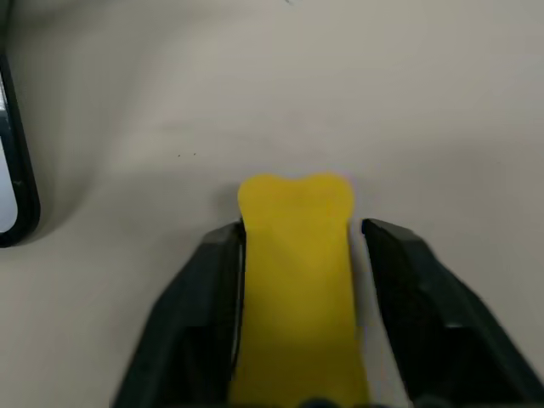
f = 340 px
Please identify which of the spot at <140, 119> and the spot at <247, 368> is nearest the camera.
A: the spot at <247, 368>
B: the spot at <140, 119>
A
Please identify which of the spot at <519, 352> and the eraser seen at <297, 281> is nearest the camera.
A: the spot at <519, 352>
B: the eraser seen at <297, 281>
A
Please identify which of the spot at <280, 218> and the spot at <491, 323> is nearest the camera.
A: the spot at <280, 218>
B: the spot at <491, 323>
B
